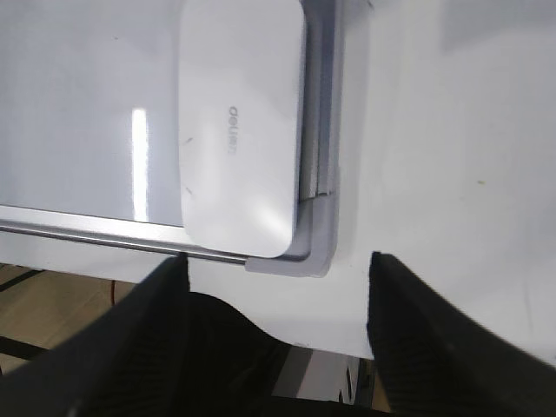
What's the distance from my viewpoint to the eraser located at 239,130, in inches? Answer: 8in
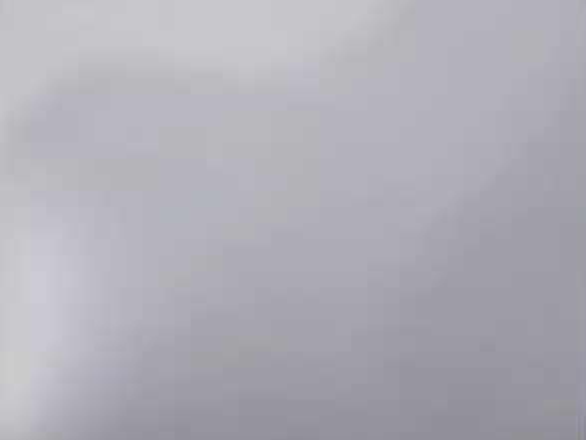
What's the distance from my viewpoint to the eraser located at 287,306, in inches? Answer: 4in
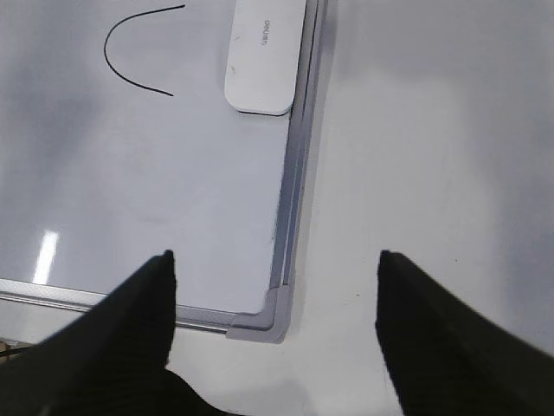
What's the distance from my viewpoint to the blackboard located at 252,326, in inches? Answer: 14in
